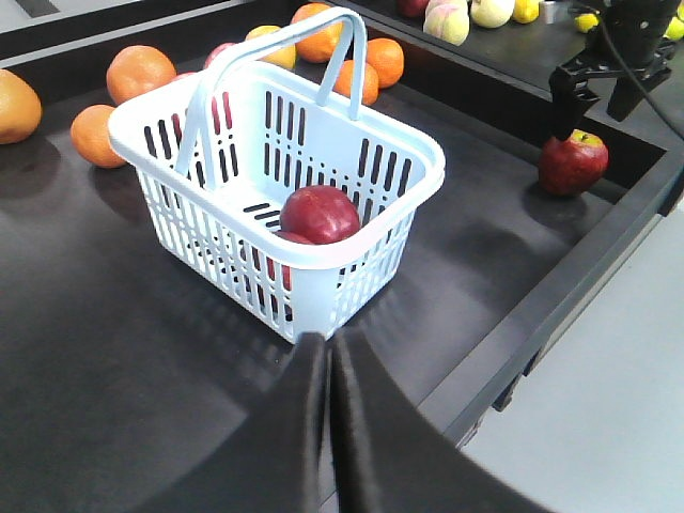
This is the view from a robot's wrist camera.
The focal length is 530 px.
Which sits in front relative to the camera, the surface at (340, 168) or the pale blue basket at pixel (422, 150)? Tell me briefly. Should be the pale blue basket at pixel (422, 150).
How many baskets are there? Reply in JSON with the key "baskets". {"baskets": 1}
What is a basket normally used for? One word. Carrying
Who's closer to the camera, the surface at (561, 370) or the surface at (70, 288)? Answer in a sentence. The closer one is the surface at (70, 288).
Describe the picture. A pale plastic basket holding round red fruit sits on a dark surface, with more red, orange and yellow fruit around it.
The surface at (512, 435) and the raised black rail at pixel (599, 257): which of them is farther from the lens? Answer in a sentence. The surface at (512, 435) is the farther one.
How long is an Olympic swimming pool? 50 metres
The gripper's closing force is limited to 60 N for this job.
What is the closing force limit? 60 N
